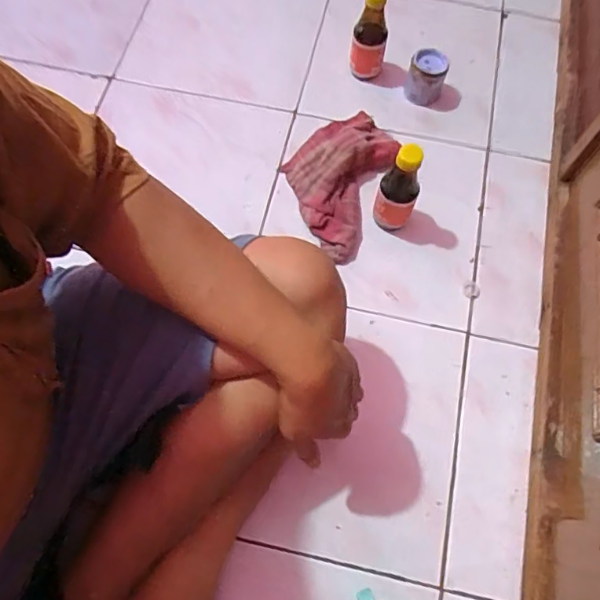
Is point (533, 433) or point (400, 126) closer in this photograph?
point (533, 433)

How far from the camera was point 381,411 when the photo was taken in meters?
0.624

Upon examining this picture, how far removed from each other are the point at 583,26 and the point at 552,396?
635 millimetres

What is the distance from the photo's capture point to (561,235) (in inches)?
28.06

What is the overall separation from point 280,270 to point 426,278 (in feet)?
0.996

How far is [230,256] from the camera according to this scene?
439 millimetres

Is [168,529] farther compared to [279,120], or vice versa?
[279,120]

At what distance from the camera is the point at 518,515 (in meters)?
0.590

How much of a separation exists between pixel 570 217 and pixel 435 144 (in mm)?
234

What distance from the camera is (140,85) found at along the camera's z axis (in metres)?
0.878

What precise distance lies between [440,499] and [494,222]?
39.9 cm

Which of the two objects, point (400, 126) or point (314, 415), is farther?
point (400, 126)

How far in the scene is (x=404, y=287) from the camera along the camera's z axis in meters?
0.704

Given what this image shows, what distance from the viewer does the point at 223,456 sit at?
491 mm

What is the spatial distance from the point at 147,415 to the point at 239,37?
74.1cm

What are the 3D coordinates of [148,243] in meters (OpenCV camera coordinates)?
(-0.122, -0.046, 0.412)

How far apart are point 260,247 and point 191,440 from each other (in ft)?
0.633

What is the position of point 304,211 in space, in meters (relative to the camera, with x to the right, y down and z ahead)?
(0.006, -0.126, 0.733)

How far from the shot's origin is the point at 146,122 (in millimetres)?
869

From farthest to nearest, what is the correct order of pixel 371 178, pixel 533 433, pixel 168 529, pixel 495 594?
1. pixel 371 178
2. pixel 533 433
3. pixel 495 594
4. pixel 168 529

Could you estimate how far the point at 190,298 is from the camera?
0.418 metres

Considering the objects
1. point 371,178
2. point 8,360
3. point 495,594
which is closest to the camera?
point 8,360

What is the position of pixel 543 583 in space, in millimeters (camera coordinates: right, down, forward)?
(255, 297, 538)
